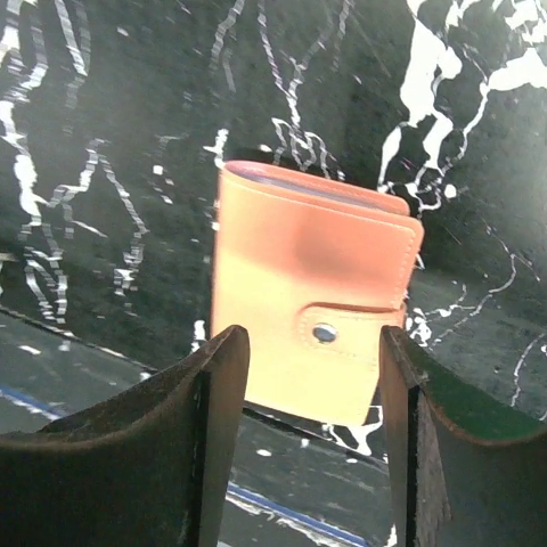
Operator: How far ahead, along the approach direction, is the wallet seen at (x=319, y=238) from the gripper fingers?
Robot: Around 1.8 in.
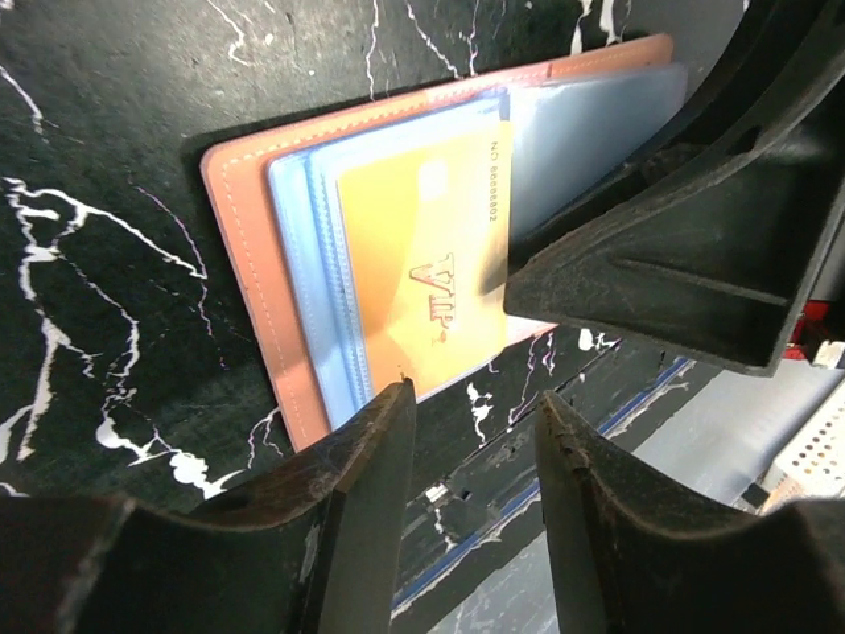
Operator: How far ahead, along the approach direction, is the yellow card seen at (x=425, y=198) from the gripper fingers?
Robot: Around 1.6 in.
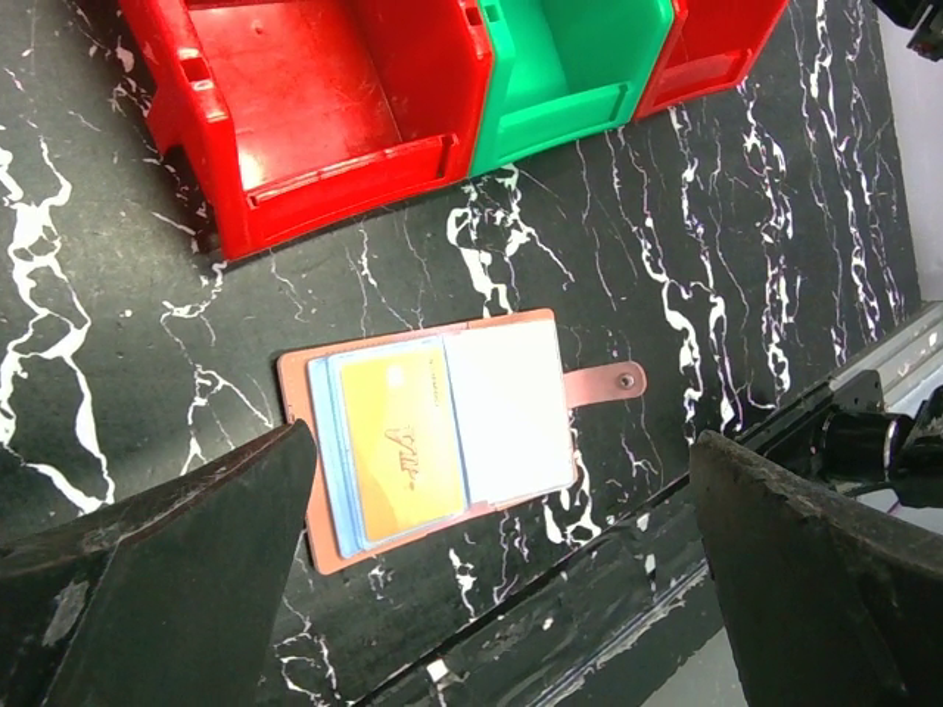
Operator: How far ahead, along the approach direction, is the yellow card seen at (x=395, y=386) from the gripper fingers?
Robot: Around 4.1 in.
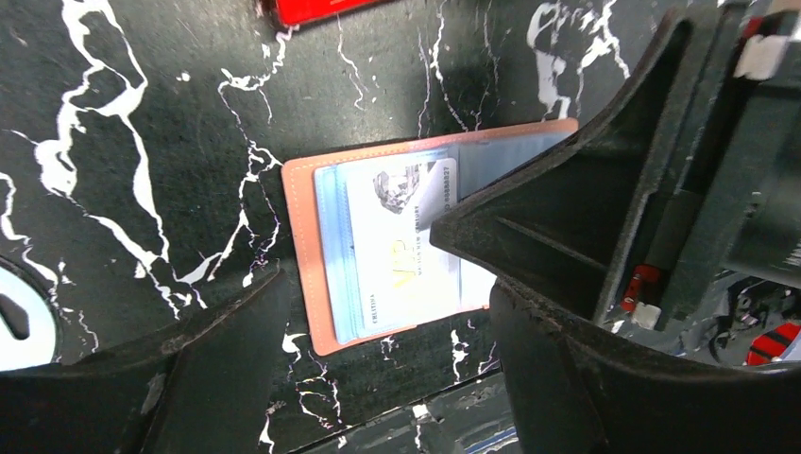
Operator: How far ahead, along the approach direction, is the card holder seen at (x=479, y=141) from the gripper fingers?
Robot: Around 3.3 in.
